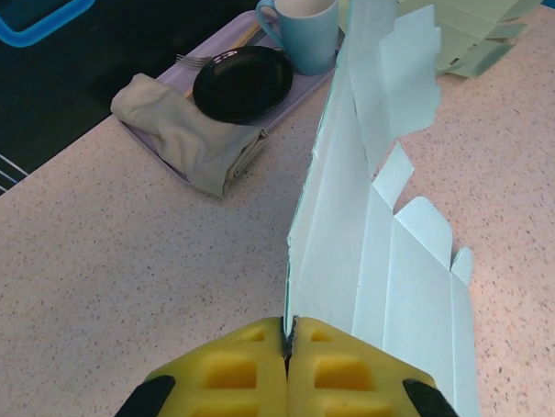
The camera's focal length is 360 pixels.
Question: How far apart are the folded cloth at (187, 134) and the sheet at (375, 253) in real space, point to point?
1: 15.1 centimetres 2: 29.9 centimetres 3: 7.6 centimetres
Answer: 2

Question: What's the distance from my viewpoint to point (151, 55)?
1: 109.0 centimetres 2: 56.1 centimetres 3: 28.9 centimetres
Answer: 2

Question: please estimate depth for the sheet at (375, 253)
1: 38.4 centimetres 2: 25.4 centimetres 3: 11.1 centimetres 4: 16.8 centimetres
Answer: 2

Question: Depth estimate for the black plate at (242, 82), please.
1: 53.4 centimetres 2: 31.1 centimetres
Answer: 1

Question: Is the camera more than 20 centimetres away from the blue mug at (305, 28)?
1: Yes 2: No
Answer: 1

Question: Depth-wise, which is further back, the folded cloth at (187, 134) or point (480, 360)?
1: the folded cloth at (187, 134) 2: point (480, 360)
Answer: 1

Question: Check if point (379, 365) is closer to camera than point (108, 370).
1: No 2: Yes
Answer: 2

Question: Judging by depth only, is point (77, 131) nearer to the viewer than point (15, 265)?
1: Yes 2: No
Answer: 2

